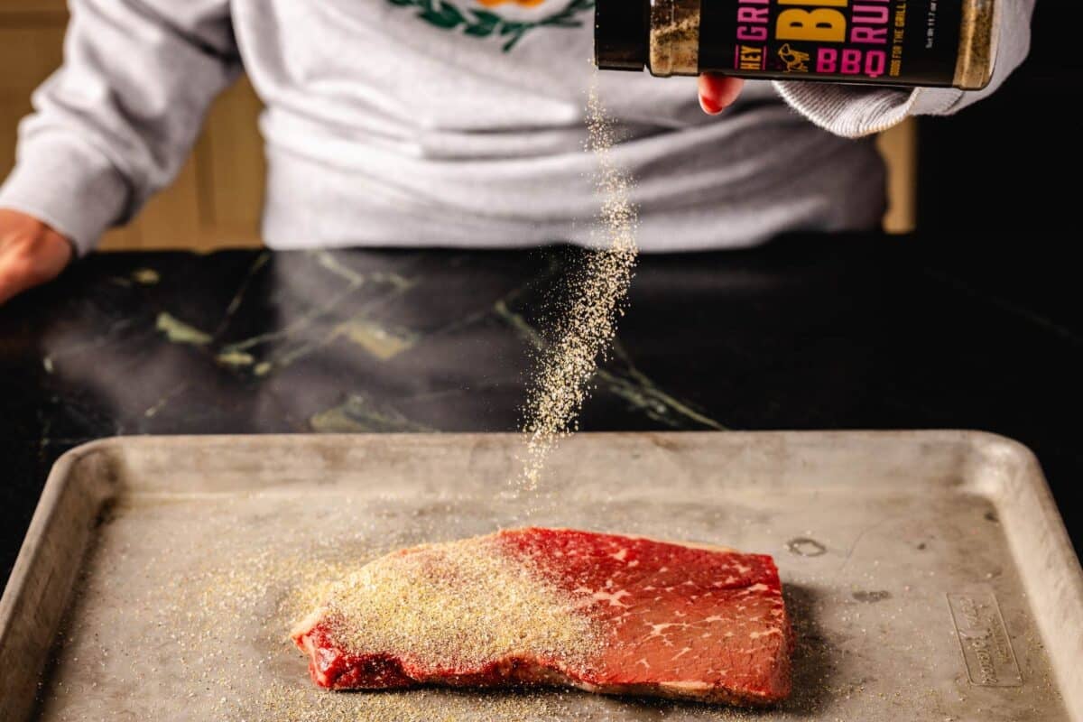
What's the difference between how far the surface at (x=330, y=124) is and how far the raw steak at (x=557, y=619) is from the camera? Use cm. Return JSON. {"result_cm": 27.6}
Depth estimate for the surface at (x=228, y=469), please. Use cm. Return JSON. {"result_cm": 83.5}
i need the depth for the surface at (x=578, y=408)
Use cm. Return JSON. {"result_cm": 87.3}
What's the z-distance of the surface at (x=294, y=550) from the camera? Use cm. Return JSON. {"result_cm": 80.3}
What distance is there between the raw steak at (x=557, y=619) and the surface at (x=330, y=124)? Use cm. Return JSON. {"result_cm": 38.4}
